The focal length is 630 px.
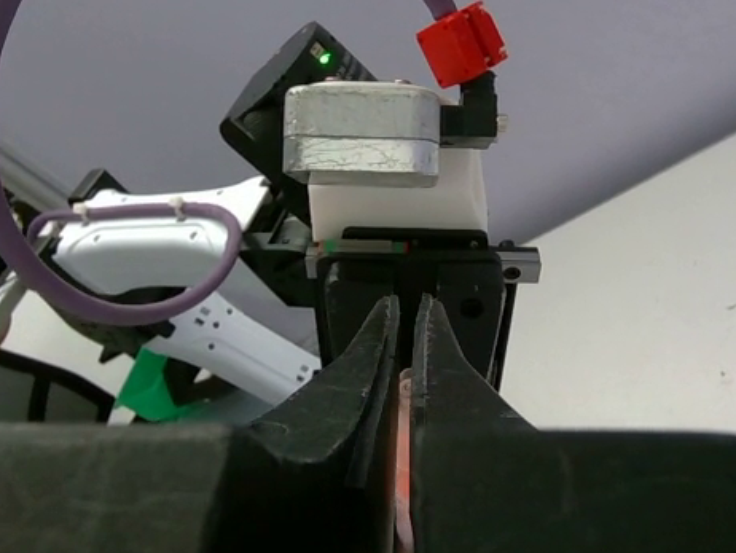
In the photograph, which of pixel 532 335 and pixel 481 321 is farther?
pixel 532 335

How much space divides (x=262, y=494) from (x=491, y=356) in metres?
0.172

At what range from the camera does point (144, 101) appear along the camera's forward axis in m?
0.719

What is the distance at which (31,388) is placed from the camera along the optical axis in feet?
5.516

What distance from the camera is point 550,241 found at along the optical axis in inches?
31.18

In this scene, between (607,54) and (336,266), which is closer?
(336,266)

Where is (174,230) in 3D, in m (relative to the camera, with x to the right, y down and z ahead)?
(-0.121, -0.030, 0.409)

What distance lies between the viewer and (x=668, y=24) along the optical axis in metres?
0.643

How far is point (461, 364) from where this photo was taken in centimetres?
10.3

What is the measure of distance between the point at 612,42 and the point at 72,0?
570mm

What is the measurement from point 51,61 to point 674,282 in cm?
70.4

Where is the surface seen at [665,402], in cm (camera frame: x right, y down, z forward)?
(27.9, 11.9, 56.9)

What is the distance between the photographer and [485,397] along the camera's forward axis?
89 mm

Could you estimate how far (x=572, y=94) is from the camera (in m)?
0.707

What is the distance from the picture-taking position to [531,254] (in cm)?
21.6

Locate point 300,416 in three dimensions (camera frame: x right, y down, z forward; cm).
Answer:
(-0.9, 1.8, 8.4)

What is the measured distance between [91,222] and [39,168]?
394 mm

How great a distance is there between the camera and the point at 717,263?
61.0 centimetres

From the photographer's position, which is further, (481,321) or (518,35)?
(518,35)

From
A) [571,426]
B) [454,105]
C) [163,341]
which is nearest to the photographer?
[454,105]

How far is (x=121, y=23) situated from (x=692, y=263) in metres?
0.647

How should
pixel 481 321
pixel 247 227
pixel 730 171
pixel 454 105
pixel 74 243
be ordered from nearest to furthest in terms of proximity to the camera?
pixel 454 105
pixel 481 321
pixel 247 227
pixel 74 243
pixel 730 171
